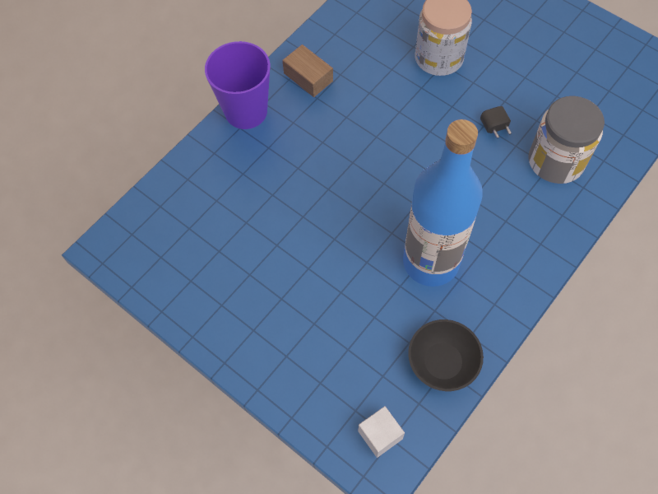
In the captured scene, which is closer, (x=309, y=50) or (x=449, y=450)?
(x=309, y=50)

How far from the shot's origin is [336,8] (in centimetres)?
121.4

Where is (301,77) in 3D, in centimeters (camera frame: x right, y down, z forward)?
(-4.1, -24.9, 112.4)

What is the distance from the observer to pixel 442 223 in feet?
2.772

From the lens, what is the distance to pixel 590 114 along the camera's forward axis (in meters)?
0.992

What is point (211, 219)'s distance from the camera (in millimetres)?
1054

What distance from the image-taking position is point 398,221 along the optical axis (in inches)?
41.24

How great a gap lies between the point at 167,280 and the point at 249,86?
317 mm

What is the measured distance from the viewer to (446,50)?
109.5 centimetres

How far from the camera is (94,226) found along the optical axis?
3.456 ft

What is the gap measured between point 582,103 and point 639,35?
0.883 ft

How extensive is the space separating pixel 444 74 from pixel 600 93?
231 mm

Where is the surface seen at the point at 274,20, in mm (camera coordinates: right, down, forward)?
(-155, -642, 2173)

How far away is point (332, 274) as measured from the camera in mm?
1015

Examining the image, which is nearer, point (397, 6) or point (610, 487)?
point (397, 6)

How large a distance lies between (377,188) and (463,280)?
0.177 meters

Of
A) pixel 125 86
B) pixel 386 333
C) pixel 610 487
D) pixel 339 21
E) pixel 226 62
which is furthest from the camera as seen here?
pixel 125 86
